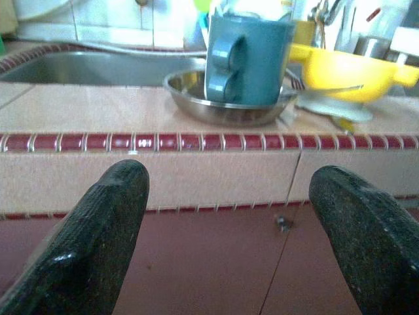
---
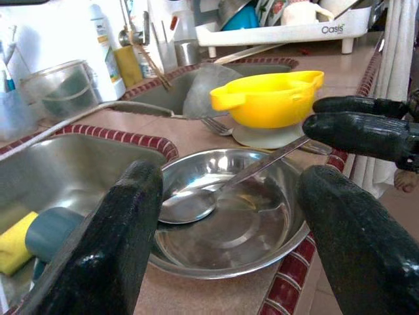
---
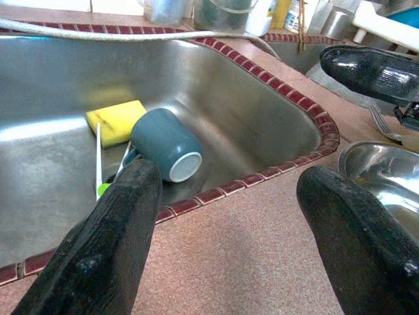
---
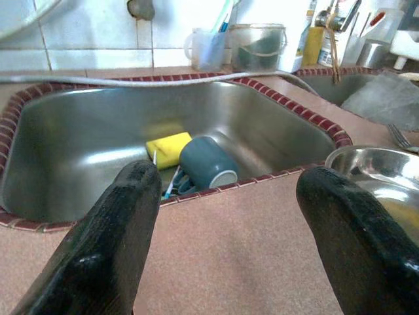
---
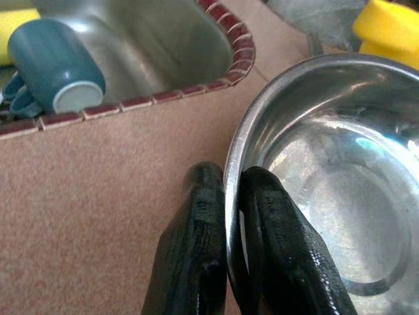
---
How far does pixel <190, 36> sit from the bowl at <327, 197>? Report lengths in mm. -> about 238 mm
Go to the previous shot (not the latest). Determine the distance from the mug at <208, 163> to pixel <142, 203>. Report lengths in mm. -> about 366 mm
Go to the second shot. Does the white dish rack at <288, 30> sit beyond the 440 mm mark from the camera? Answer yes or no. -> yes
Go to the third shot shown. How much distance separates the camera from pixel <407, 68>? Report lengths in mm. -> about 180 mm
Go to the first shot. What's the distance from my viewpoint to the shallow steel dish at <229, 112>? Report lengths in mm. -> about 238 mm
